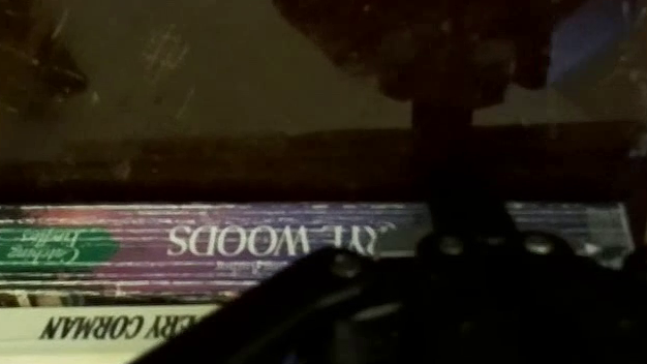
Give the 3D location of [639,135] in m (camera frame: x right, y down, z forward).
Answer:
(0.072, -0.011, 0.173)

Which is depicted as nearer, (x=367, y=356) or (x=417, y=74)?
(x=367, y=356)

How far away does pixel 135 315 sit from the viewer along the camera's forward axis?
16.9cm

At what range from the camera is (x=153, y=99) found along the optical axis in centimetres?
17.6

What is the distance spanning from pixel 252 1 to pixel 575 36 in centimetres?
6.9

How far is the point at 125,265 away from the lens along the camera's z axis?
0.574 feet

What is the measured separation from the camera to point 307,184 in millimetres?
187

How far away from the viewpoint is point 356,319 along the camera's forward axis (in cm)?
11.9

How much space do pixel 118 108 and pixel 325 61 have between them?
0.051 metres

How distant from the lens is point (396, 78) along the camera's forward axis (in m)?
0.168

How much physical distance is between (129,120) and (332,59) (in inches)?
2.02

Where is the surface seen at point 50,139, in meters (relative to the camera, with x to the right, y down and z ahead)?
(-0.067, -0.011, 0.185)

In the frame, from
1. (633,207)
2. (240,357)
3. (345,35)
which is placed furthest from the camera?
(633,207)

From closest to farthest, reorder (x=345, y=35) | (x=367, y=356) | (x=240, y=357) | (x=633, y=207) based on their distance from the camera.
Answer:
(x=240, y=357), (x=367, y=356), (x=345, y=35), (x=633, y=207)

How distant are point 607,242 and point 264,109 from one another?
83 millimetres

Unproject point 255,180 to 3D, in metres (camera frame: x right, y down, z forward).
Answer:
(-0.017, -0.001, 0.188)

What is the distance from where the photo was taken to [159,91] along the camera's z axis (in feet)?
0.573

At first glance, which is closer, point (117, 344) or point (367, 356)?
point (367, 356)

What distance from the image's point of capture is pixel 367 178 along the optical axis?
0.185 m

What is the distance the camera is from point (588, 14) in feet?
0.515

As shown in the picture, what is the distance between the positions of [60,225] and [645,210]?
0.141 meters

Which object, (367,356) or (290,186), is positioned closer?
(367,356)
